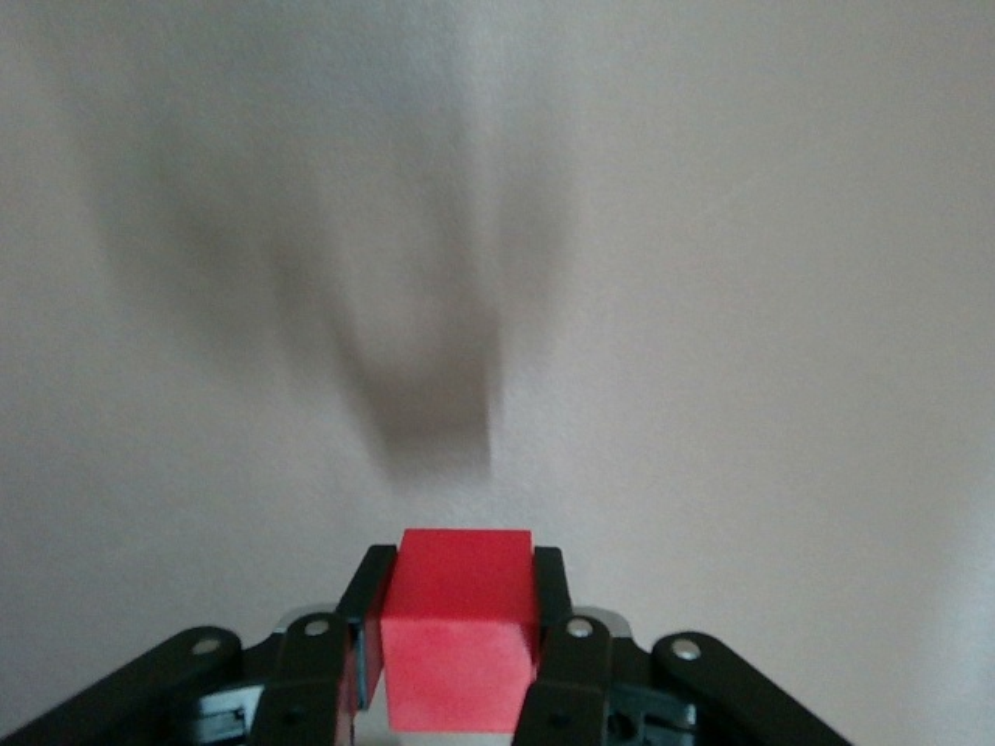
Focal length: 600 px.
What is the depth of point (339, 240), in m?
0.19
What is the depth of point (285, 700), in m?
0.09
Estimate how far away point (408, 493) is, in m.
0.21
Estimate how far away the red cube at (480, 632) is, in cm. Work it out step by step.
Physical size: about 3.3 cm
Edge pixels: (381, 632), (535, 632)
Apparent size = 535 - 381 = 154 px
Depth = focal length * physical size / apparent size = 600 * 3.3 / 154 = 12.9 cm
